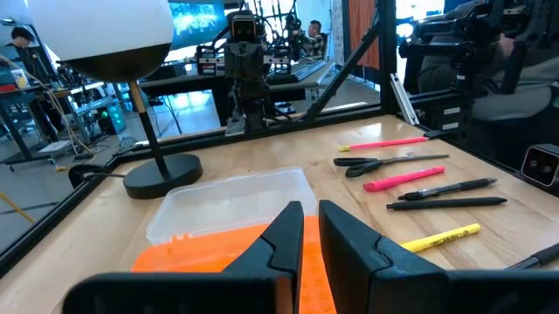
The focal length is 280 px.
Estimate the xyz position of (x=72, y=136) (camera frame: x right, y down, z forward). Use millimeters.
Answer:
(-2778, -315, 3727)

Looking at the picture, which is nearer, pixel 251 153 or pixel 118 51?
pixel 118 51

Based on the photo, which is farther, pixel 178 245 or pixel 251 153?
pixel 251 153

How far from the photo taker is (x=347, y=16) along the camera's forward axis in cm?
410.7

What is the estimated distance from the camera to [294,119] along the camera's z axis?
0.79 meters

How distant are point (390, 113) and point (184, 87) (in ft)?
2.83

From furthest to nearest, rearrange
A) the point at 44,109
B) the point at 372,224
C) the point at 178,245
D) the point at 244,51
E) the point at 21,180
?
1. the point at 44,109
2. the point at 21,180
3. the point at 244,51
4. the point at 372,224
5. the point at 178,245

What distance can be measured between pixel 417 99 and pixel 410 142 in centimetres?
27.1

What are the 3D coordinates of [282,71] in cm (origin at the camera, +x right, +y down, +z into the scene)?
(0.3, -35.4, 113.3)

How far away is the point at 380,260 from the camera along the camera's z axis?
62 mm

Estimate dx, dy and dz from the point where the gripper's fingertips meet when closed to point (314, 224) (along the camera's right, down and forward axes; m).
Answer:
(0.029, 0.058, 0.230)

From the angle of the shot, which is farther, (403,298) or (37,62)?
(37,62)

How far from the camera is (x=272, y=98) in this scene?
1.08m

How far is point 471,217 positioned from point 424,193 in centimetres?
6.6

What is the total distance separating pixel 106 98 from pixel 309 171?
457.9 cm

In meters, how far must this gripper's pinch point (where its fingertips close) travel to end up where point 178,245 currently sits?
0.26

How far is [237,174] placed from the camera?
566 mm

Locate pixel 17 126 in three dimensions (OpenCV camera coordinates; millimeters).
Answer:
(-3441, -444, 3642)

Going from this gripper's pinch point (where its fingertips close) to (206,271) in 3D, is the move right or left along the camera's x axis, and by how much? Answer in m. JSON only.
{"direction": "left", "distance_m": 0.096}

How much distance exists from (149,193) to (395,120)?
1.922 ft

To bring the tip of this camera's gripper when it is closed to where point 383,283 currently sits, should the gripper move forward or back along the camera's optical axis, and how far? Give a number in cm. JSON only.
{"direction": "back", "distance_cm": 5.5}

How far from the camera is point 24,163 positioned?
3.94 metres

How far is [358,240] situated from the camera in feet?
0.24

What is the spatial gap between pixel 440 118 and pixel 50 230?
3.043 feet

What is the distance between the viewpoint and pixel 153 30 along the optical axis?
0.45 metres

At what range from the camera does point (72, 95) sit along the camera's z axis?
3.79 m

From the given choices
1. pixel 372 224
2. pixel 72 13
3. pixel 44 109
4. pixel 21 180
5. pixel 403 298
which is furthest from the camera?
pixel 44 109
